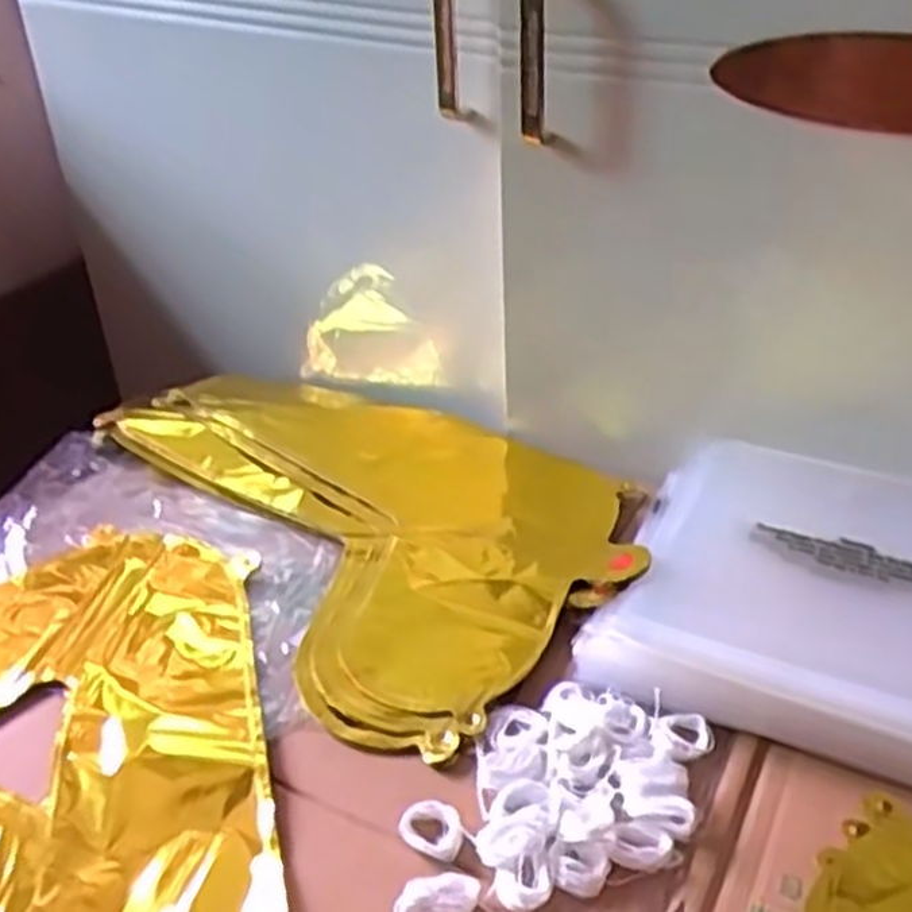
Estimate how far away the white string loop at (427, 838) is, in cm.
47.3
